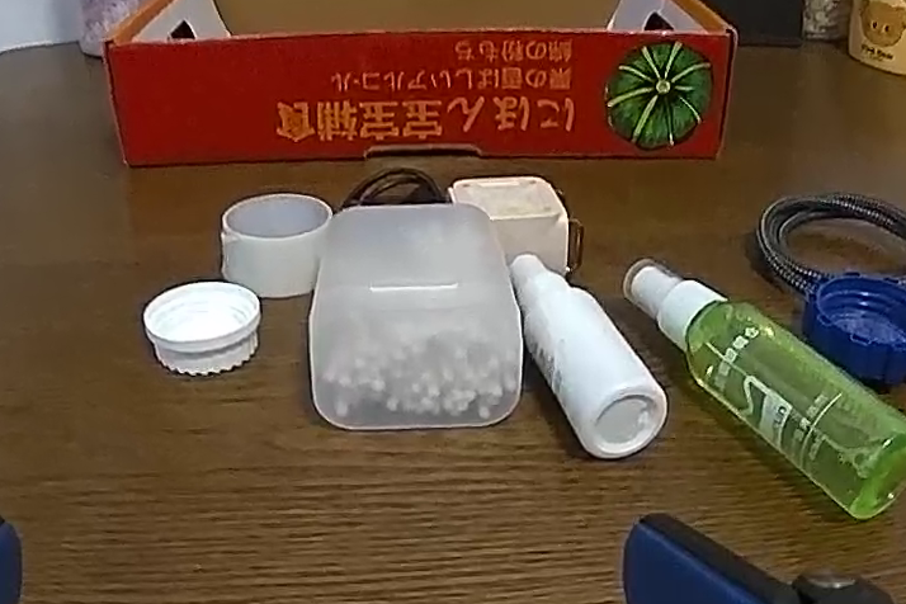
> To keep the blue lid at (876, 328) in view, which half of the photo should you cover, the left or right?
left
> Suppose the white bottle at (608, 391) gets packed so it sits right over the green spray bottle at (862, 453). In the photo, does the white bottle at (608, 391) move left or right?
right
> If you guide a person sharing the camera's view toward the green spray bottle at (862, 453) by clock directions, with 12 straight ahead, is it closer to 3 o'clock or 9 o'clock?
3 o'clock
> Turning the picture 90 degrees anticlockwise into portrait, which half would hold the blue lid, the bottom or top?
top
